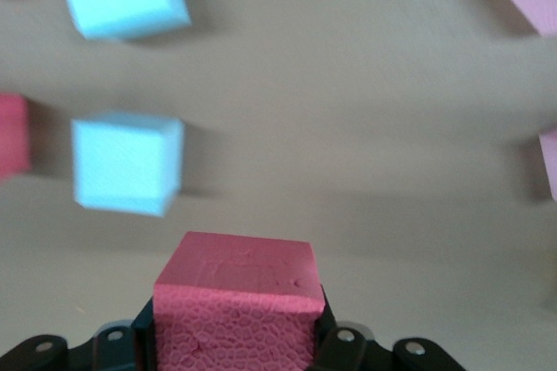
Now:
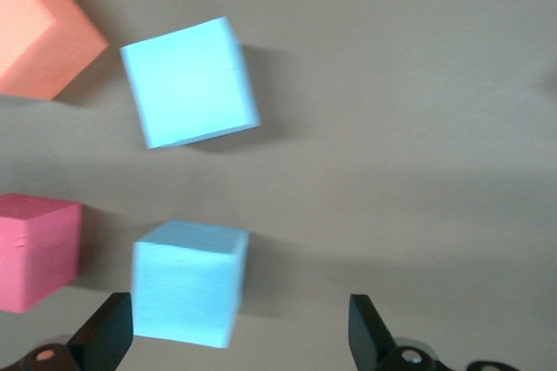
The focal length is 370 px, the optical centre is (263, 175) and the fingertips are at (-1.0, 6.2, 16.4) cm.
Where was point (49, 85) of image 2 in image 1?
out of view
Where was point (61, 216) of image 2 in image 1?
[5, 106]
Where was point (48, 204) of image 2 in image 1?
out of view
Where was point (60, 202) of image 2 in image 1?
[4, 94]
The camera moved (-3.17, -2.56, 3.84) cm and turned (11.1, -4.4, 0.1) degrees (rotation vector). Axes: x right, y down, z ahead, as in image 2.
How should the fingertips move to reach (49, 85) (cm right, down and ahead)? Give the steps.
Match in image 1: out of view, so can't triangulate
Depth by eye: about 26.0 cm
Right of the camera: about -15.2 cm
Down from the camera: about -6.4 cm
From the fingertips = (right, down, depth) - fingertips = (-15.2, -6.4, 26.0) - (-1.0, 6.2, 16.4) = (-14.2, -12.6, 9.6) cm
Is that point where the fingertips would close? no
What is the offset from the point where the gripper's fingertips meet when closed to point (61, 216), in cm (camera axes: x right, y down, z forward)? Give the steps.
Match in image 1: (5, 106)
Lens distortion: small
Corrected for the turn = (5, 106) rotated by (-11.1, 4.4, -0.1) degrees = (49, 180)
Shift in y = 180 - 216 = -36 px
Pixels from centre = 180 - 175 = 5 px
Depth = (focal length * move down - pixels from centre * move ahead) / shift = (370 * (-2.56) - 5 * 3.84) / (-36) = (-947.2 - 19.2) / (-36) = -966.4 / (-36) = 26.8 cm
Right of the camera: about -14.8 cm
Down from the camera: about 3.0 cm
From the fingertips = (right, down, depth) - fingertips = (-14.8, 3.0, 26.8) - (-1.0, 6.2, 16.4) = (-13.8, -3.2, 10.4) cm
Is that point where the fingertips would close? no
